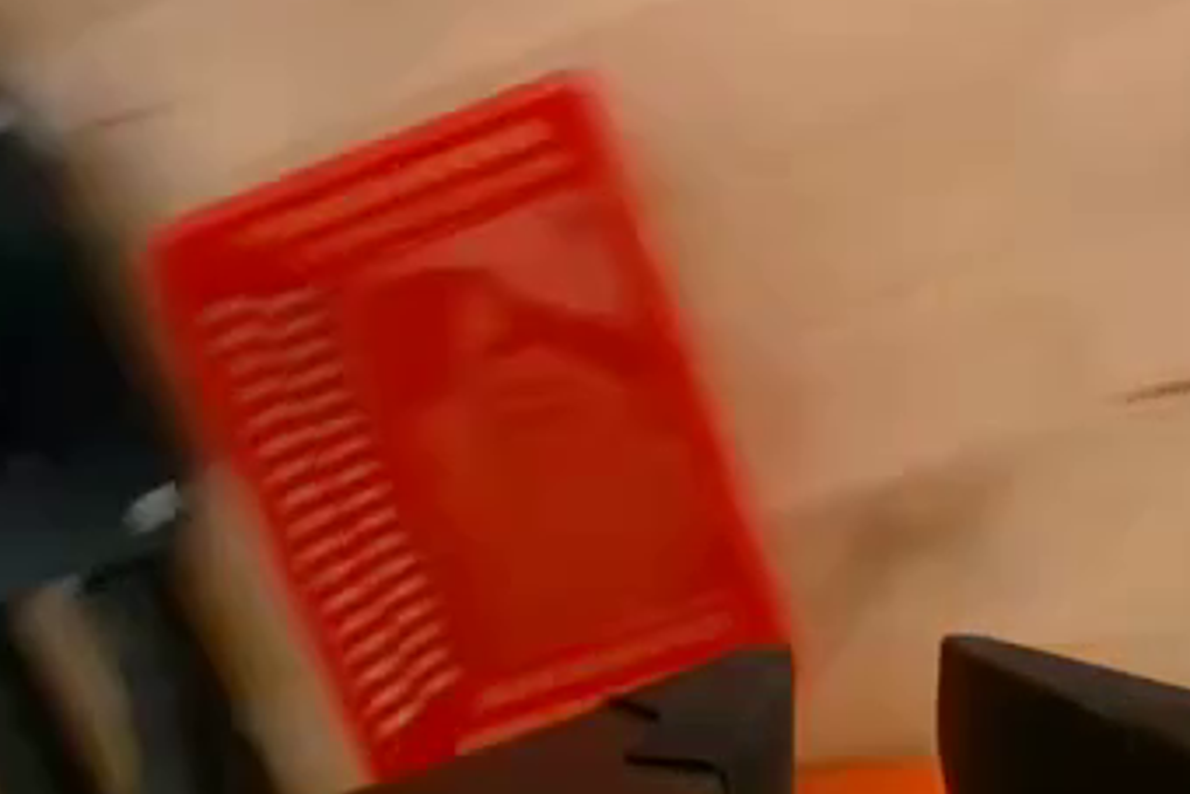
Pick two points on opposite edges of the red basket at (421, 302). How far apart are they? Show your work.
Actual size ~ 11.6 cm
Opposite edges: (259, 507), (682, 351)
Size in the image = sqrt((682 - 259)**2 + (507 - 351)**2) = 451 px
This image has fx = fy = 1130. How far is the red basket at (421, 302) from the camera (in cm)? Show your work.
Depth = focal length * actual size / size in the image = 1130 * 11.6 / 451 = 29.1 cm
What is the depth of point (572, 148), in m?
0.295
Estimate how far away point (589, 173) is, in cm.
30.0
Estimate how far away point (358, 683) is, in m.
0.291
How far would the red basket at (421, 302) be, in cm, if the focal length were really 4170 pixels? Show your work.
Depth = focal length * actual size / size in the image = 4170 * 11.6 / 451 = 107.3 cm
